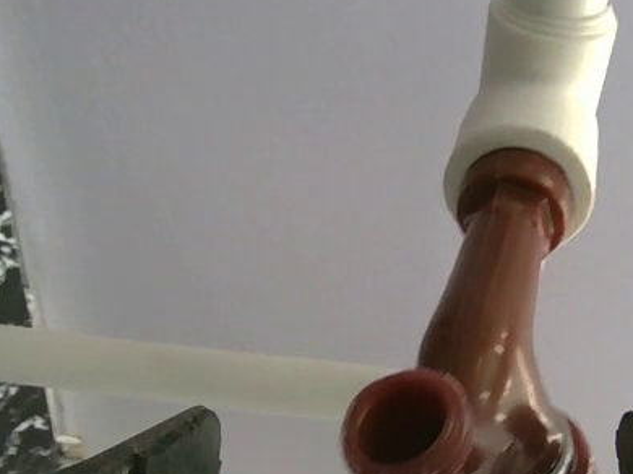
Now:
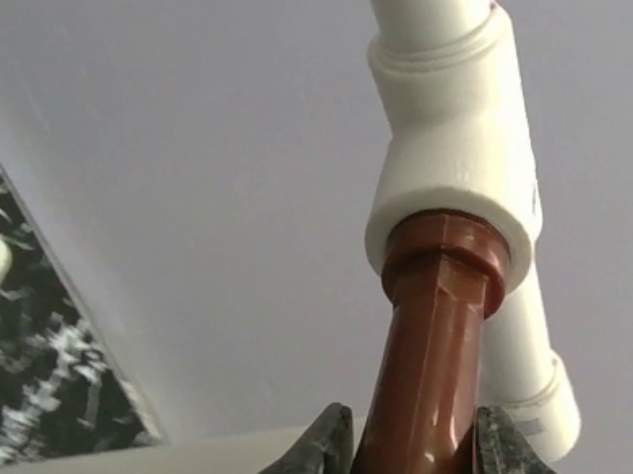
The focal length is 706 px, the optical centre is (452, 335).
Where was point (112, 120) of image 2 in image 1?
[109, 23]
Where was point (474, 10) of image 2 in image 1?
[595, 2]
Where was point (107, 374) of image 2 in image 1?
[14, 273]
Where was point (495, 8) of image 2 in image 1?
[609, 8]
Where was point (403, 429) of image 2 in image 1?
[490, 306]
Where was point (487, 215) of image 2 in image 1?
[568, 169]
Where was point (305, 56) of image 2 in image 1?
[323, 26]
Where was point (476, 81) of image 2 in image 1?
[580, 57]
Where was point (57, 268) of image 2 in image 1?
out of view
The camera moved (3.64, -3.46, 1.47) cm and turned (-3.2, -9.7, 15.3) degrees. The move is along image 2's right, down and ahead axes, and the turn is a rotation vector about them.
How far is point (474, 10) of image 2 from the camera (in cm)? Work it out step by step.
Match in image 1: (595, 2)
Lens distortion: small
Corrected for the turn = (595, 2) rotated by (3.2, 9.7, -15.3) degrees = (623, -106)
Shift in x = 623 - 474 = 149 px
Pixels from centre = 623 - 452 = 171 px
Depth = (focal length * move right - pixels from centre * move ahead) / shift = (706 * 3.64 - 171 * 1.47) / 149 = (2569.84 - 251.37) / 149 = 2318.47 / 149 = 15.6 cm
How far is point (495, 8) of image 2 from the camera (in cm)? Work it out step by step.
Match in image 1: (609, 8)
Lens distortion: small
Corrected for the turn = (609, 8) rotated by (3.2, 9.7, -15.3) degrees = (639, -106)
Shift in x = 639 - 495 = 144 px
Pixels from centre = 639 - 452 = 187 px
Depth = (focal length * move right - pixels from centre * move ahead) / shift = (706 * 3.64 - 187 * 1.47) / 144 = (2569.84 - 274.89) / 144 = 2294.95 / 144 = 15.9 cm
